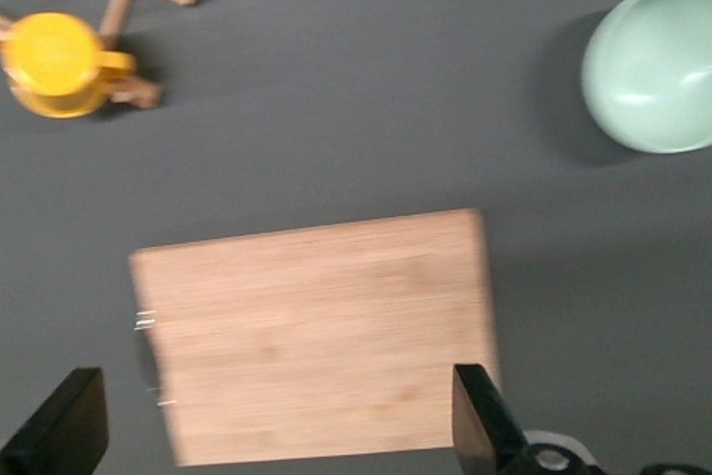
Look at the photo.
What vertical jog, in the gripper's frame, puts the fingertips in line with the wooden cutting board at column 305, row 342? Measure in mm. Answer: Down: 135 mm.
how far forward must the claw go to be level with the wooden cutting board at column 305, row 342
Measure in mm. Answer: 410 mm.
